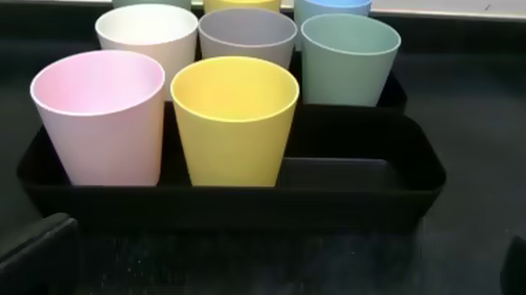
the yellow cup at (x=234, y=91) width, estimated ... 2.5 inches.
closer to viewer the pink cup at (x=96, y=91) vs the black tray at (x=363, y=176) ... The pink cup.
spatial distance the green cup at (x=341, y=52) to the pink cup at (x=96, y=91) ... 6.8 inches.
